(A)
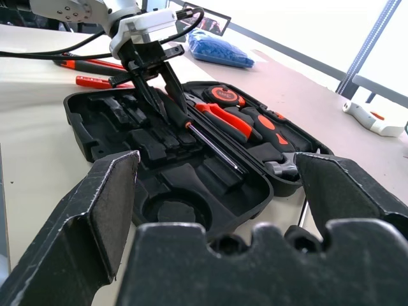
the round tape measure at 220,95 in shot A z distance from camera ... 42 cm.
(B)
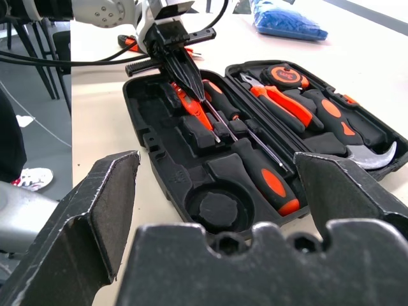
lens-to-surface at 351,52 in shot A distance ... 81 cm.
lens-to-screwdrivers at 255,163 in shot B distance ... 25 cm.
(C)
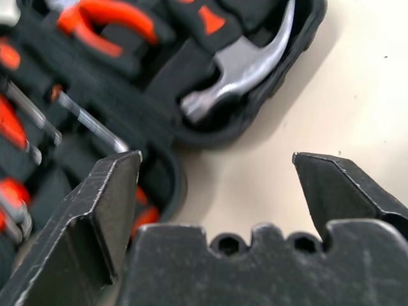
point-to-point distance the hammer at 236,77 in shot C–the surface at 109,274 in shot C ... 14 cm.
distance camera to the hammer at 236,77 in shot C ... 17 cm.
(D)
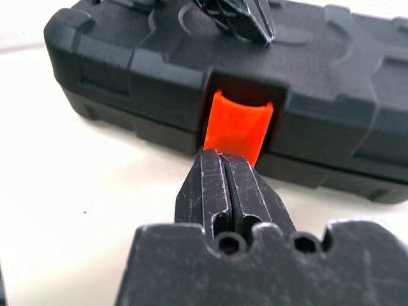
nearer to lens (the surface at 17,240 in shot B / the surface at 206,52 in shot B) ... The surface at 17,240 in shot B.
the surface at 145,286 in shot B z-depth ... 4 cm.
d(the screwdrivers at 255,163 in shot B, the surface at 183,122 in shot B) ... 9 cm.
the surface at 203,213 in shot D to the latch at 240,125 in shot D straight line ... 6 cm.
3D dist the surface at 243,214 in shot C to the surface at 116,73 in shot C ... 13 cm.
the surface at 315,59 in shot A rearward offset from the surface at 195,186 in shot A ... 65 cm.
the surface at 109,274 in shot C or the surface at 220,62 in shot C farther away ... The surface at 220,62 in shot C.
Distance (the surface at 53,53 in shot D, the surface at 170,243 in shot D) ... 13 cm.
